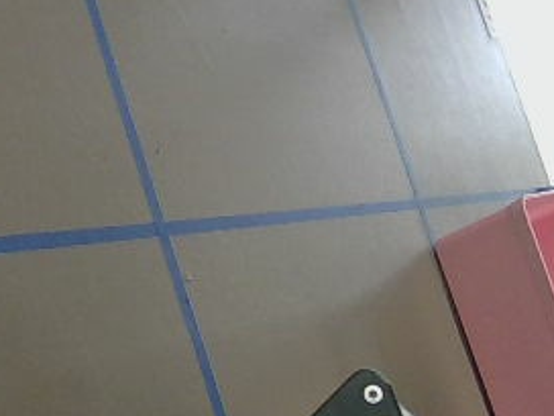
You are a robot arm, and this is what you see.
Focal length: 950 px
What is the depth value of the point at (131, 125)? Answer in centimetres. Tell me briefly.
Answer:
The point at (131, 125) lies at roughly 66.7 centimetres from the camera.
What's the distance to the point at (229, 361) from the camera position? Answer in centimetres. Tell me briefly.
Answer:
From the viewpoint of this photo, the point at (229, 361) is 65.9 centimetres away.
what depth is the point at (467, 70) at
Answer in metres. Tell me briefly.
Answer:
The point at (467, 70) has a depth from the camera of 1.220 metres.
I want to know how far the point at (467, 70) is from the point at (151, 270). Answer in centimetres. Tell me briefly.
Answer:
Going straight from the point at (467, 70) to the point at (151, 270) covers 70.2 centimetres.
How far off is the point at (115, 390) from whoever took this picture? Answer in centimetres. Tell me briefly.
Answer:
The point at (115, 390) has a depth from the camera of 56.4 centimetres.
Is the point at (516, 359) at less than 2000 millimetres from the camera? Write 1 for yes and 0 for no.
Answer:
1
